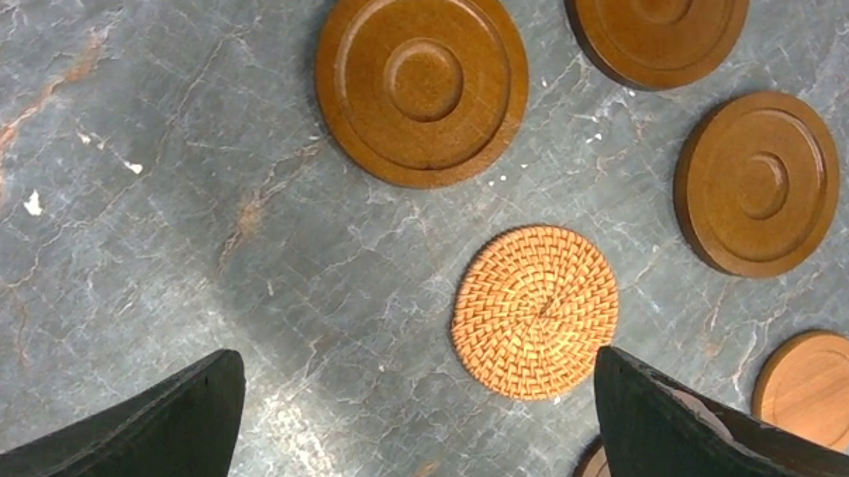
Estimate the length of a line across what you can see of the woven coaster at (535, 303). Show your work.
True span ≈ 9.7 cm
Edge pixels: (497, 390), (575, 234)
Apparent span = √((575 - 497)² + (390 - 234)²) = 174 px
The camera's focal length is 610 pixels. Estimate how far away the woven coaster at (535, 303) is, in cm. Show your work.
Depth = focal length · true span / apparent span = 610 · 9.7 / 174 = 34.0 cm
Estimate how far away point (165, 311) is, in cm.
29.9
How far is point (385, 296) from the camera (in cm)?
32.4
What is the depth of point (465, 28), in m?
0.30
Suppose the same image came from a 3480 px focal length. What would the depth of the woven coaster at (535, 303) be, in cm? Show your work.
Depth = focal length · true span / apparent span = 3480 · 9.7 / 174 = 194.0 cm
